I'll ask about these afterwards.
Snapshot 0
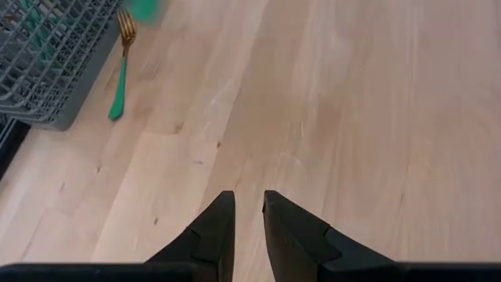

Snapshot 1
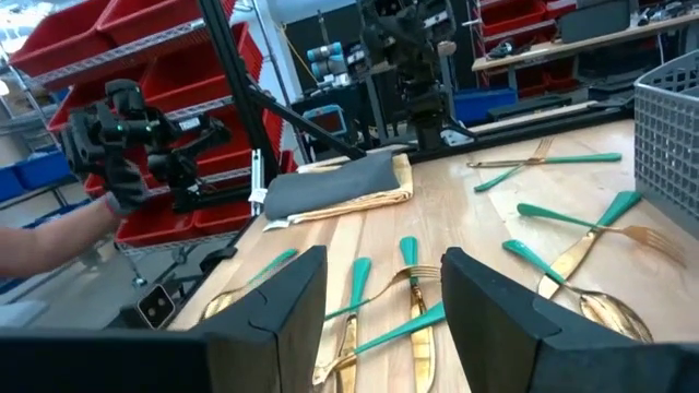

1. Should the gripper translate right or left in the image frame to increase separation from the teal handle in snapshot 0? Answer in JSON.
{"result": "right"}
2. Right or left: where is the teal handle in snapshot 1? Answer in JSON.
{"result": "right"}
